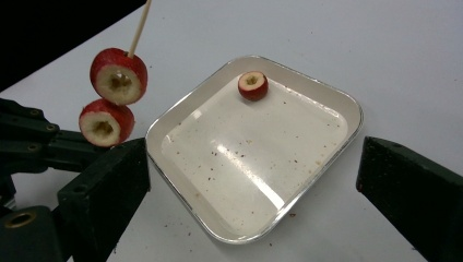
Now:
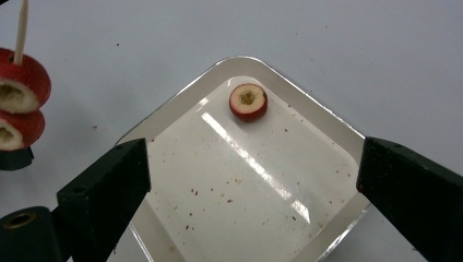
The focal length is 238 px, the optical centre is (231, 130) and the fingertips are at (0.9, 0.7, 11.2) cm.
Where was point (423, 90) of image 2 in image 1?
[394, 63]
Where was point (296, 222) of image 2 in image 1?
[297, 163]
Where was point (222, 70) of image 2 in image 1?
[231, 67]
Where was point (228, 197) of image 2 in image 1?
[241, 153]
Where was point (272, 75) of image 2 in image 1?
[271, 66]
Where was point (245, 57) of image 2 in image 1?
[249, 56]
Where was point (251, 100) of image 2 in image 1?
[254, 82]
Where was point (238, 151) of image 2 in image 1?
[247, 121]
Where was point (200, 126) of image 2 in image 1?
[216, 109]
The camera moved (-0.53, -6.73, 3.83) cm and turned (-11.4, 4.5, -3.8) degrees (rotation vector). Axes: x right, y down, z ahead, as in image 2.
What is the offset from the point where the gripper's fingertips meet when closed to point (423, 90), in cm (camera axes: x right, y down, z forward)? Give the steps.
Match in image 1: (394, 63)
Lens distortion: small
With the camera's turn undone = (394, 63) rotated by (11.4, -4.5, 3.8) degrees = (384, 24)
Shift in y = 24 - 90 = -66 px
Pixels from centre = 24 - 130 = -106 px
Depth = (focal length × move down - pixels from centre × move ahead) / shift = (238 × (-6.73) - (-106) × 3.83) / (-66) = (-1601.74 - (-405.98)) / (-66) = -1195.76 / (-66) = 18.1 cm
Right of the camera ≈ 14.8 cm
Down from the camera ≈ -3.1 cm
Offset = (right, down, depth) - fingertips = (14.8, -3.1, 18.1) - (0.9, 0.7, 11.2) = (13.9, -3.8, 6.9) cm
If I closed now, would that point be between the fingertips? no
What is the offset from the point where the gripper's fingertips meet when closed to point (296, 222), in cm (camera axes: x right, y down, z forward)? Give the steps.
Match in image 1: (297, 163)
Lens distortion: small
With the camera's turn undone = (297, 163) rotated by (11.4, -4.5, 3.8) degrees = (276, 119)
Shift in y = 119 - 222 = -103 px
Pixels from centre = 119 - 130 = -11 px
Depth = (focal length × move down - pixels from centre × move ahead) / shift = (238 × (-6.73) - (-11) × 3.83) / (-103) = (-1601.74 - (-42.13)) / (-103) = -1559.61 / (-103) = 15.1 cm
Right of the camera = (x - centre x) × depth / focal length = (296 - 231) × 15.1 / 238 = 4.1 cm
Down from the camera = (y - centre y) × depth / focal length = (222 - 130) × 15.1 / 238 = 5.8 cm
Offset = (right, down, depth) - fingertips = (4.1, 5.8, 15.1) - (0.9, 0.7, 11.2) = (3.2, 5.1, 3.9) cm
If I closed now, would that point be between the fingertips? no
